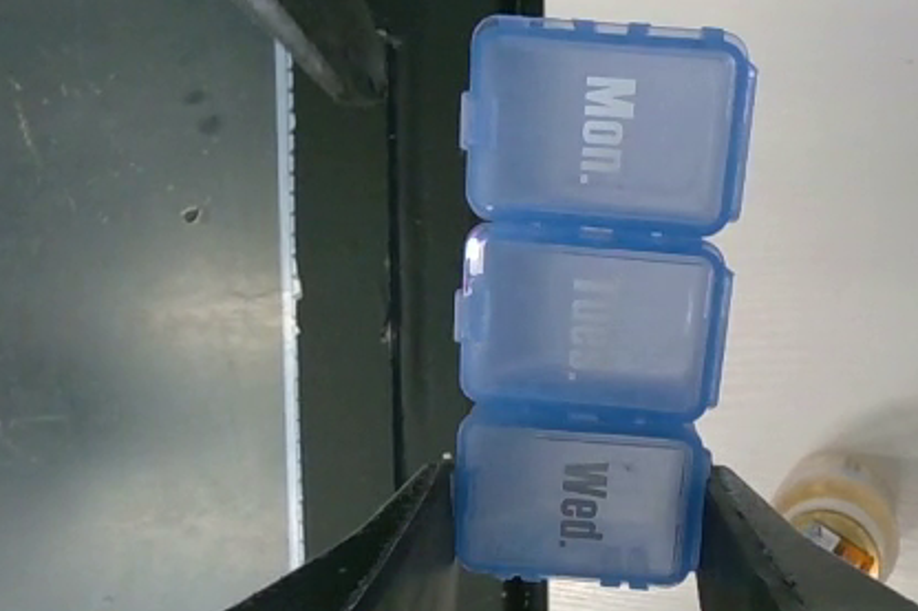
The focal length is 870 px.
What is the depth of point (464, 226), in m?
0.43
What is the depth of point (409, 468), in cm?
45.1
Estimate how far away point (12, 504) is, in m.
0.54
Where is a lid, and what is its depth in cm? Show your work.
Position in the image: (601, 124)
Edge pixels: (462, 111), (745, 135)
Size in pixels = sqrt((745 - 462)^2 + (135 - 111)^2) = 284 px
Actual size ≈ 4.3 cm
Depth = focal length * actual size / size in pixels = 870 * 4.3 / 284 = 13.2 cm
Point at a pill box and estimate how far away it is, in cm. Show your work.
Position in the image: (570, 318)
Edge pixels: (455, 313), (724, 335)
Size in pixels = sqrt((724 - 455)^2 + (335 - 313)^2) = 270 px
Actual size ≈ 4.3 cm
Depth = focal length * actual size / size in pixels = 870 * 4.3 / 270 = 13.9 cm
